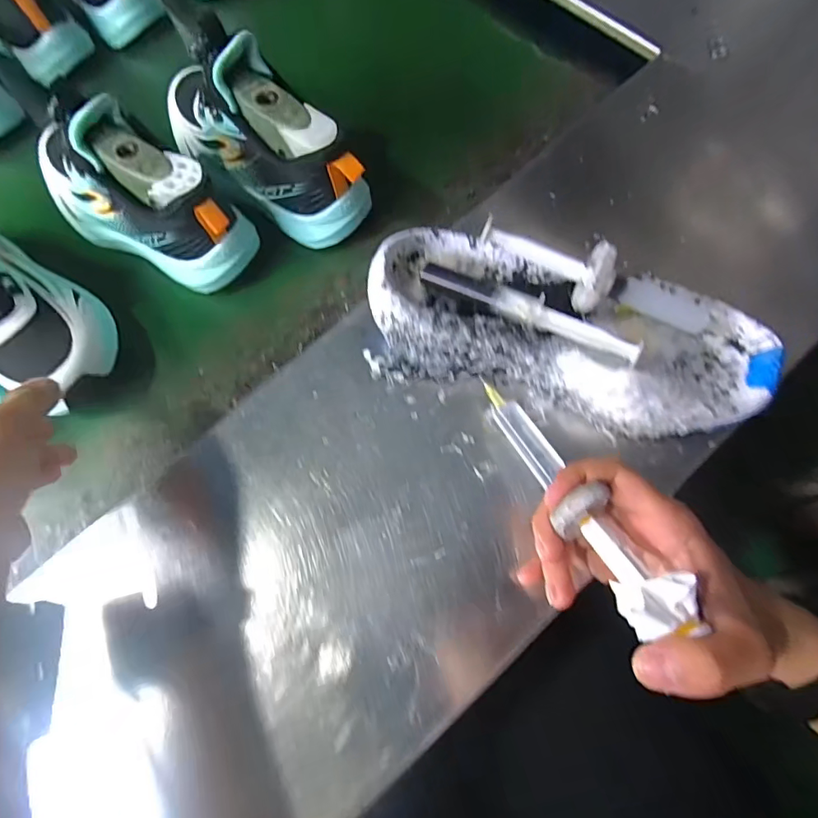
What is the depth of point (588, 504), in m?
0.235
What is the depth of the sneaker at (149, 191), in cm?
37.2
